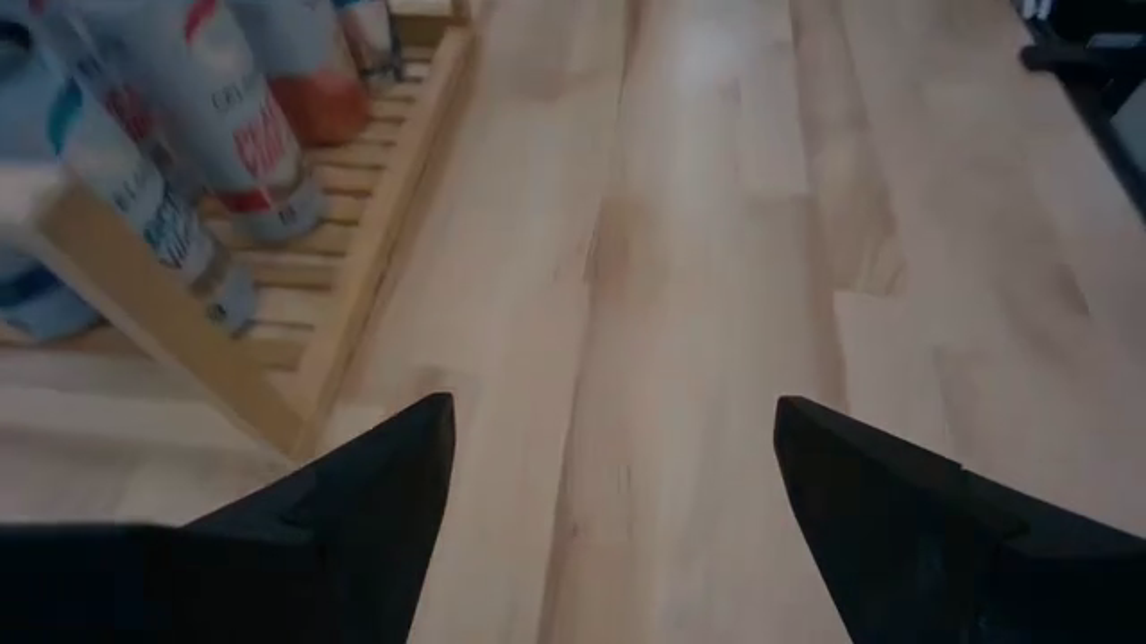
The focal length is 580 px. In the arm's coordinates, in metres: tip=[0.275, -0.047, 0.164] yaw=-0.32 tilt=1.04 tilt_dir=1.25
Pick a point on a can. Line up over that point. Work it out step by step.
Can: at (181, 38)
Going straight down, the gripper lands at: (603, 628)
Gap right in the image ≈ -0.184 m
Gap up in the image ≈ 0.202 m
Image right, in the arm's axes = (cos(yaw), sin(yaw)) = (cos(-0.32), sin(-0.32)) = (0.949, -0.315)
Image up, in the arm's axes = (-sin(yaw), cos(yaw)) = (0.315, 0.949)
Move = gap right · image right + gap up · image up = -0.184 · (0.949, -0.315) + 0.202 · (0.315, 0.949) = (-0.111, 0.250) m
Goal = tip + move = (0.275, -0.047) + (-0.111, 0.250) = (0.164, 0.203) m
Length of the move = √((-0.111)² + 0.250²) = 0.274 m
Lined up before the move (within 0.02 m)? 0.274 ≥ 0.02, so no
